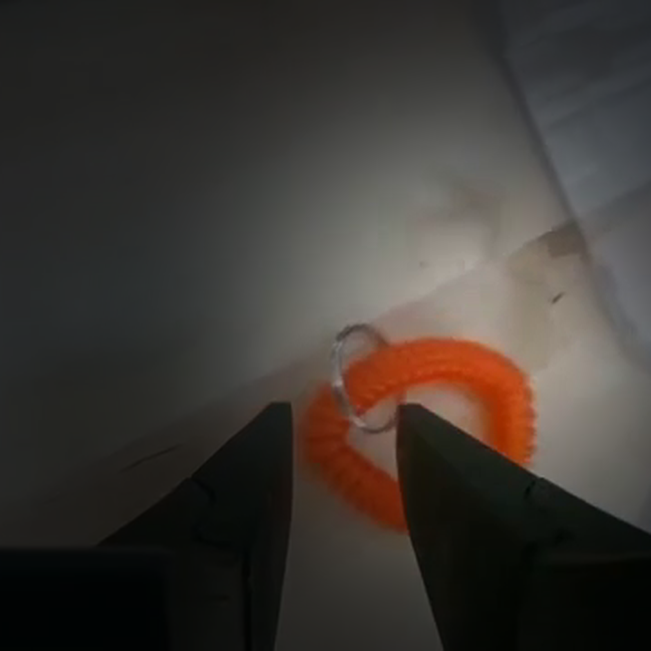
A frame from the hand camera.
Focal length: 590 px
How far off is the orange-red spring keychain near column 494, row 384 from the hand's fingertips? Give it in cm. ~5.3 cm
